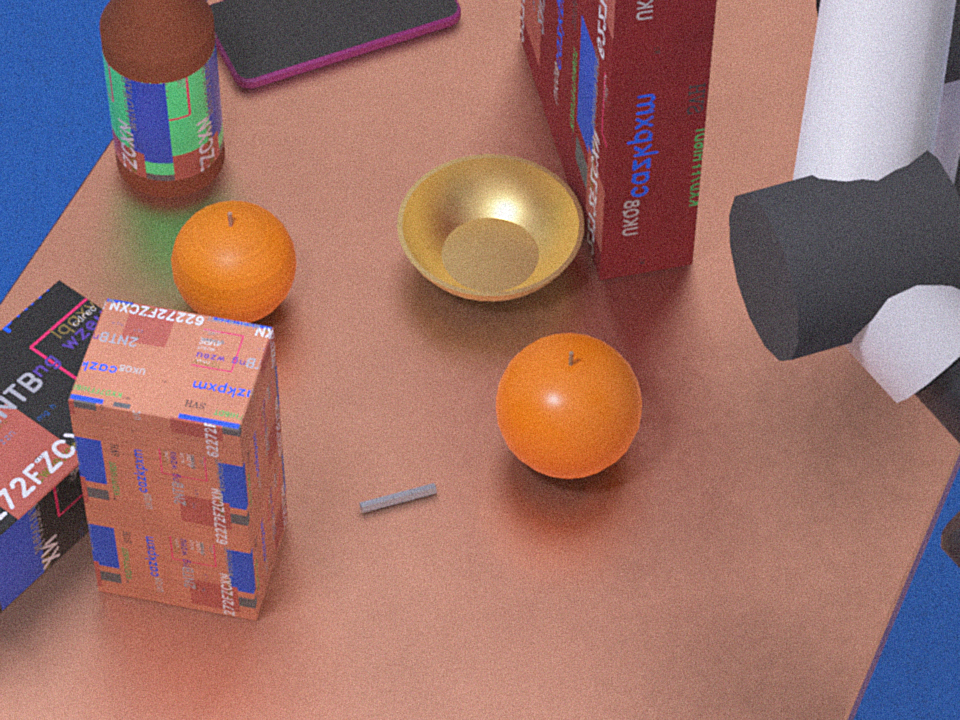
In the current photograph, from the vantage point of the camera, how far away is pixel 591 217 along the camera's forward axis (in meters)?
1.833

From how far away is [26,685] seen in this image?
167.0 cm

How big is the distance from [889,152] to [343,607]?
39.7 centimetres

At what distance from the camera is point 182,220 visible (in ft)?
6.136

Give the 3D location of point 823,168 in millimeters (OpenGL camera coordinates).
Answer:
(168, 93, -1539)

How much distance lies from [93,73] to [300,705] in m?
1.369

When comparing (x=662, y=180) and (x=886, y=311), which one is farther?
(x=662, y=180)

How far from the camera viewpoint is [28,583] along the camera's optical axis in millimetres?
1706

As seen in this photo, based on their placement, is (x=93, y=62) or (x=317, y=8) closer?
(x=317, y=8)

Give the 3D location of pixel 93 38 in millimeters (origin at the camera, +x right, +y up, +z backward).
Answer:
(-363, 302, -2957)

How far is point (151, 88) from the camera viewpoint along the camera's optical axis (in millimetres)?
1807

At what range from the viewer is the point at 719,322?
1.825 m

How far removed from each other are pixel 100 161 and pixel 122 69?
0.359ft

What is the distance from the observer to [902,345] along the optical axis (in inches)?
60.19

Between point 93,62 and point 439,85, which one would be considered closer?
point 439,85

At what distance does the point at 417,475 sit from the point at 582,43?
0.259 m

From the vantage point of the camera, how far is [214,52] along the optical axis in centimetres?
182.2
